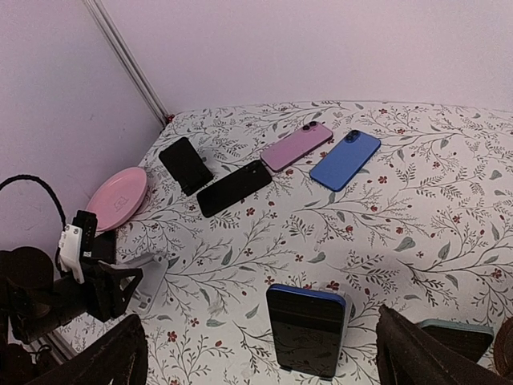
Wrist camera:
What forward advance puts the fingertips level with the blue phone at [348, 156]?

0.394 meters

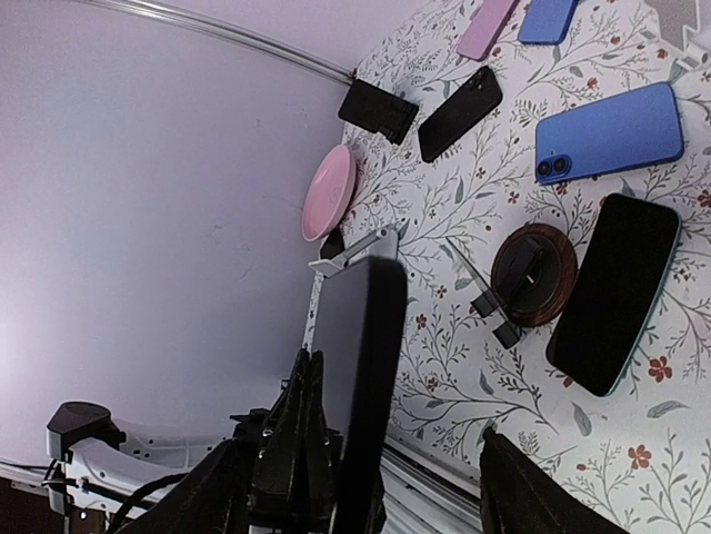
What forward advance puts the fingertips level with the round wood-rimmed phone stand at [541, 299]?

0.187 meters

